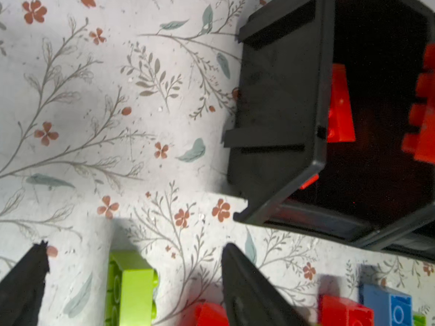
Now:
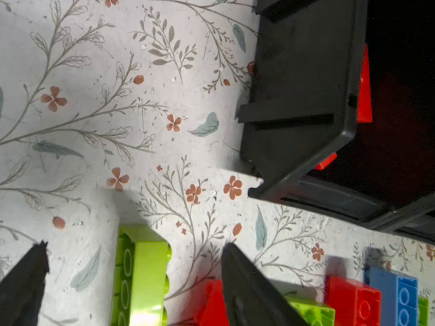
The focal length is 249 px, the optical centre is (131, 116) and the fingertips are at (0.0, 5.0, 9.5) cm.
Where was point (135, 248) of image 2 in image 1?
[122, 276]
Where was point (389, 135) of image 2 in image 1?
[371, 156]
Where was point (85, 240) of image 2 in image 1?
[77, 267]
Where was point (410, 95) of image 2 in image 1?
[388, 116]
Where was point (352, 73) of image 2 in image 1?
[320, 106]
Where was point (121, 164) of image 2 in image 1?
[111, 193]
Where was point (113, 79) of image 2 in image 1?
[102, 111]
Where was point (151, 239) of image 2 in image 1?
[138, 267]
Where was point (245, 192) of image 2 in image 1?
[232, 215]
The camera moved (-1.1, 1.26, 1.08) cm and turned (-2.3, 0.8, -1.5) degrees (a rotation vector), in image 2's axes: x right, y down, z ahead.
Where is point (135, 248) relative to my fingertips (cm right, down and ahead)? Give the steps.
In image 1: (122, 276)
Lens distortion: small
With the camera's turn undone = (122, 276) rotated by (2.3, -0.8, 1.5) degrees = (115, 262)
Shift in x = 115 - 135 = -20 px
Pixels from centre = 115 - 131 = -16 px
Depth = (focal length · move right - pixels from centre · move ahead) / shift = (249 · (-1.1) - (-16) · 1.08) / (-20) = (-273.9 - (-17.28)) / (-20) = -256.62 / (-20) = 12.8 cm
Right of the camera ≈ 0.2 cm
Down from the camera ≈ 6.4 cm
From the fingertips = (right, down, depth) - fingertips = (0.2, 6.4, 12.8) - (0.0, 5.0, 9.5) = (0.2, 1.4, 3.3) cm
Is that point where the fingertips would close? no
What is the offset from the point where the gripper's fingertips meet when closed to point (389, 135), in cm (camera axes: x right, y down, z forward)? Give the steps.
In image 1: (371, 156)
Lens distortion: small
With the camera's turn undone = (371, 156) rotated by (2.3, -0.8, 1.5) degrees = (362, 151)
Shift in x = 362 - 389 = -27 px
Pixels from centre = 362 - 131 = 231 px
Depth = (focal length · move right - pixels from centre · move ahead) / shift = (249 · (-1.1) - 231 · 1.08) / (-27) = (-273.9 - 249.48) / (-27) = -523.38 / (-27) = 19.4 cm
Right of the camera = (x - centre x) · depth / focal length = (389 - 131) · 19.4 / 249 = 20.1 cm
Down from the camera = (y - centre y) · depth / focal length = (135 - 116) · 19.4 / 249 = 1.5 cm
From the fingertips = (right, down, depth) - fingertips = (20.1, 1.5, 19.4) - (0.0, 5.0, 9.5) = (20.1, -3.5, 9.9) cm
Is that point where the fingertips would close? no
